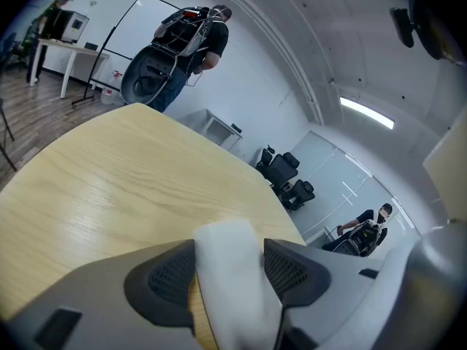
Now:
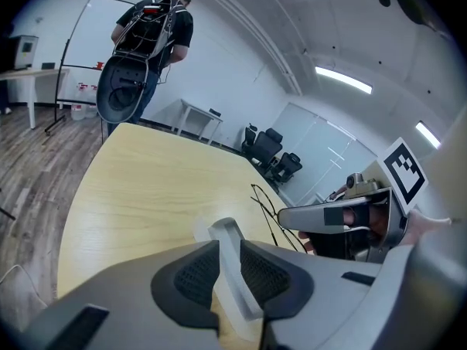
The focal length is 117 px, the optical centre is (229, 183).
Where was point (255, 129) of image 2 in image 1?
[272, 151]
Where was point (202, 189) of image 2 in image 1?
[202, 187]
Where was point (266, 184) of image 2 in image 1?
[279, 204]
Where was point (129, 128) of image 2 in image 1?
[141, 107]
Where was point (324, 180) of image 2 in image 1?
[334, 214]
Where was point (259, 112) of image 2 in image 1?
[279, 136]
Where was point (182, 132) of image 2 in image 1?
hidden
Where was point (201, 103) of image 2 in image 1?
[225, 116]
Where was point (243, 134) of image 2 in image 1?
[259, 154]
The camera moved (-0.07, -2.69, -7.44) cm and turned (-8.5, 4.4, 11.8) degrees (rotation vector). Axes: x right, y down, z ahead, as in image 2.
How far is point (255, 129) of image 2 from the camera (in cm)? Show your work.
In image 1: (272, 151)
Lens distortion: small
Corrected for the turn = (272, 151) rotated by (8.5, -4.4, -11.8) degrees = (255, 125)
Shift in y = 125 − 129 = -4 px, too small to triangulate
Depth ≈ 324.0 cm
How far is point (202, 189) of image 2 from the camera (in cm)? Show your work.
In image 1: (202, 187)
Lens distortion: small
Corrected for the turn = (202, 187) rotated by (8.5, -4.4, -11.8) degrees = (192, 176)
Shift in y = 176 − 189 = -13 px
Pixels from centre = 176 − 183 = -7 px
Depth = (focal length × move down − pixels from centre × move ahead) / shift = (117 × (-2.69) − (-7) × (-7.44)) / (-13) = (-314.73 − 52.08) / (-13) = -366.81 / (-13) = 28.2 cm
